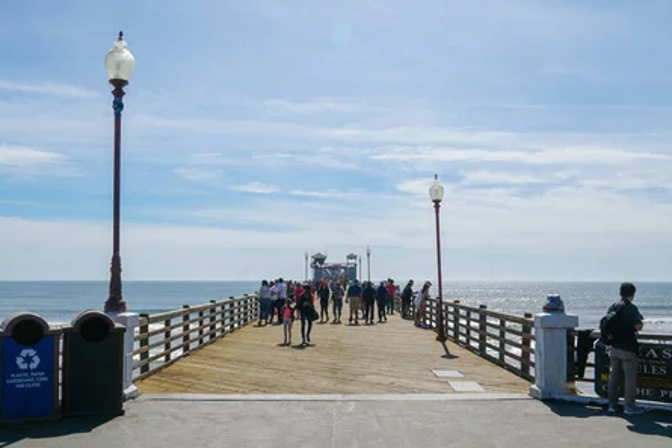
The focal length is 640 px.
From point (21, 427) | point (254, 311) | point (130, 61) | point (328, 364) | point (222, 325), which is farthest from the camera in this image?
point (254, 311)

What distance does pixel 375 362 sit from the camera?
12998mm

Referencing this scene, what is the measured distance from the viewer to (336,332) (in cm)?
2067

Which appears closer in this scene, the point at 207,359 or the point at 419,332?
the point at 207,359

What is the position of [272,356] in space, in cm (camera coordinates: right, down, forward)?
(-140, 294, 1400)

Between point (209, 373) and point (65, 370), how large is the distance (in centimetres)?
416

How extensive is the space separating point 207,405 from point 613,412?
17.3 feet

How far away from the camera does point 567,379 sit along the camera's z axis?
9000 mm

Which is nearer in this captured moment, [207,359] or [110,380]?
[110,380]

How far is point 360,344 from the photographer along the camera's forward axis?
1669 cm

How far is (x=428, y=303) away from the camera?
24.0 metres

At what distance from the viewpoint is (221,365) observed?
12552 millimetres

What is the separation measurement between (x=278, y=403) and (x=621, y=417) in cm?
436

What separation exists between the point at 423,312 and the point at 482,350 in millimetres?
8251

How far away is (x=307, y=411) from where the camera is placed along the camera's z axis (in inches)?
317

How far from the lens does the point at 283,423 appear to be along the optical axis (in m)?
7.42

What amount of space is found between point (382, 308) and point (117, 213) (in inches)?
714

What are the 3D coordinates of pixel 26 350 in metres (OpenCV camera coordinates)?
(-3.63, 1.49, 7.38)

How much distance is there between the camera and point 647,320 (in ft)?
224

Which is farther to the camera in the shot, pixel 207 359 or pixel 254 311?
pixel 254 311

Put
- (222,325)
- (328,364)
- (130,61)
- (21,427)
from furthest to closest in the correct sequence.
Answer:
(222,325), (328,364), (130,61), (21,427)

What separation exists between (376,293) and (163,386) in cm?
1859

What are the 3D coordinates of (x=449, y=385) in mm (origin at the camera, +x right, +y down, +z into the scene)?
(1830, 2622, 10303)
